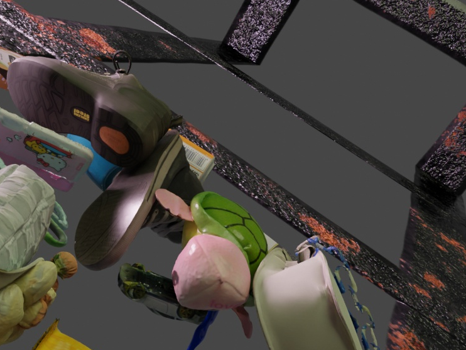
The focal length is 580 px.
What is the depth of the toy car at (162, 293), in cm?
61.9
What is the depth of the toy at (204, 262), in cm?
63.1
